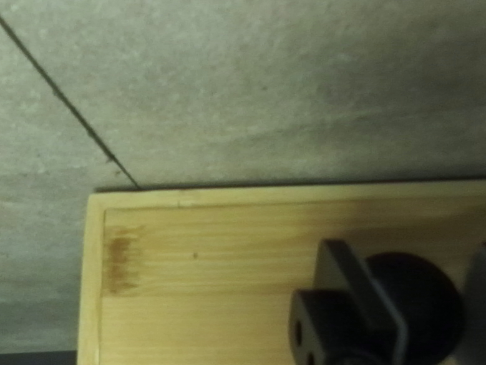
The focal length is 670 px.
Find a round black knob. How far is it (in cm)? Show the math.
Location: (422, 301)
Endpoints: (406, 252), (437, 363)
Size in pixels = √((437 − 406)² + (363 − 252)²) = 115 px
Actual size ≈ 2.8 cm
Depth = focal length × actual size ÷ size in pixels = 670 × 2.8 ÷ 115 = 16.3 cm
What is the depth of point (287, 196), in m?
0.20
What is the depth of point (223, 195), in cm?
20.3
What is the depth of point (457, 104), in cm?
16.1
